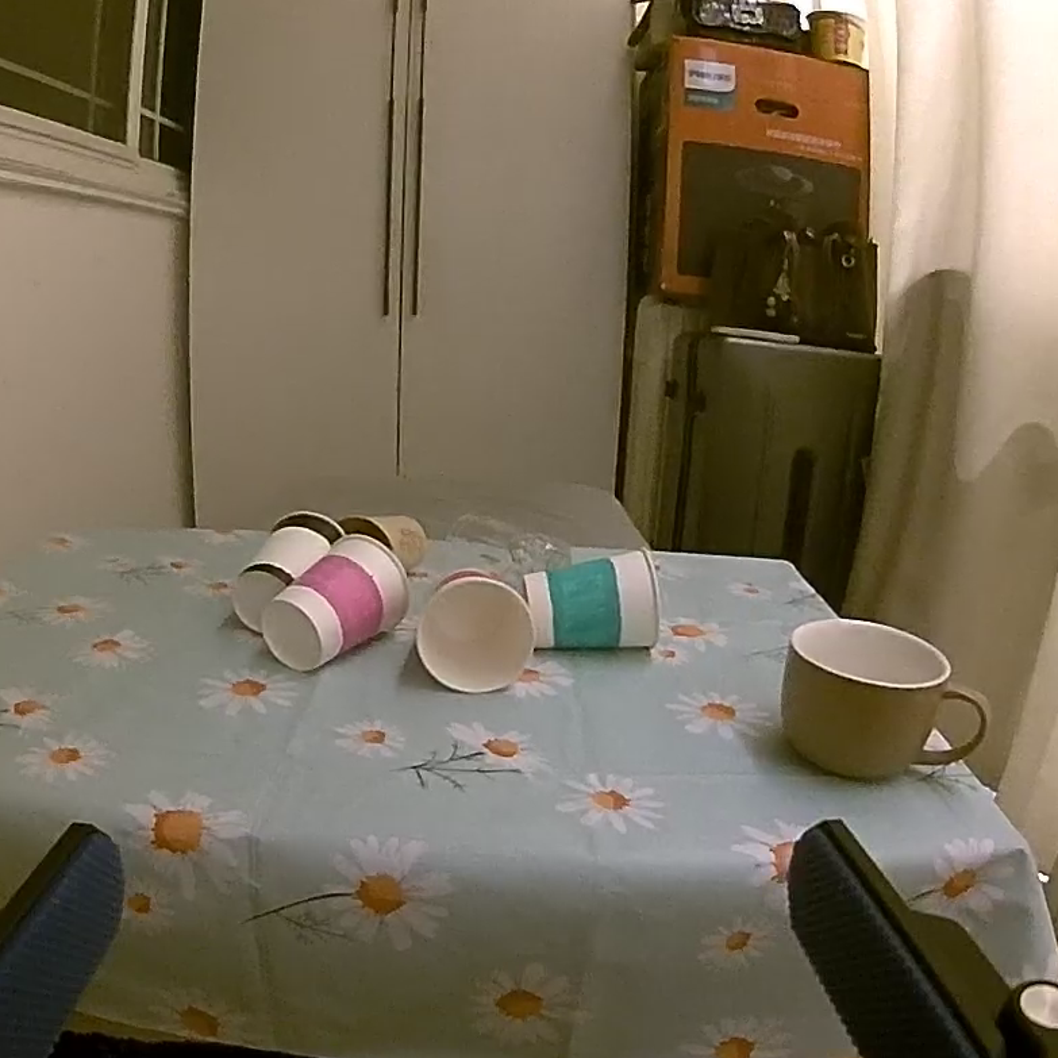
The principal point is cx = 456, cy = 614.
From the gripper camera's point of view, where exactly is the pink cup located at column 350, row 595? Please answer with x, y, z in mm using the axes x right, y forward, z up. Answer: [-66, 564, 7]
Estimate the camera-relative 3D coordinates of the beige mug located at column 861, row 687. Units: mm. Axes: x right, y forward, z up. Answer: [220, 402, -43]
